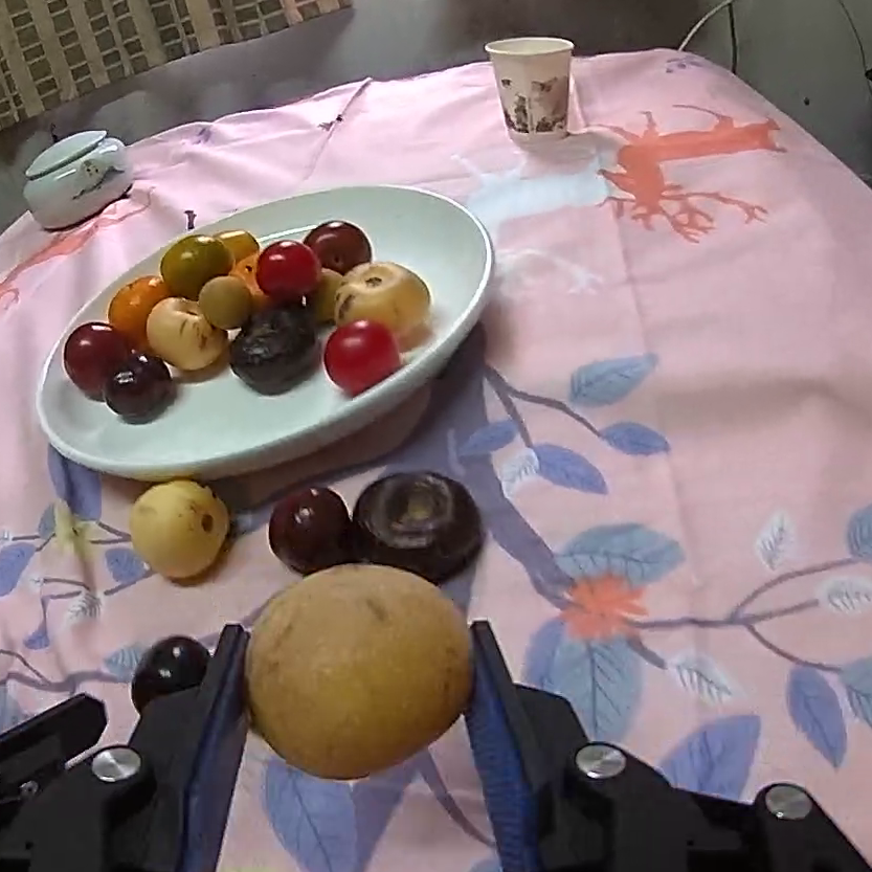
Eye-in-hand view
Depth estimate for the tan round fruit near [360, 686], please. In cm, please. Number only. 10.3
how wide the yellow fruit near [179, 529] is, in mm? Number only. 38
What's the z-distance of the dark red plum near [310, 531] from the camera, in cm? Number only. 22.3
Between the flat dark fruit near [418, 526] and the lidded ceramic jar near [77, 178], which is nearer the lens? flat dark fruit
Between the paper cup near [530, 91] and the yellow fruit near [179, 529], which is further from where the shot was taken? paper cup
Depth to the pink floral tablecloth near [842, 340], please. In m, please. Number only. 0.225
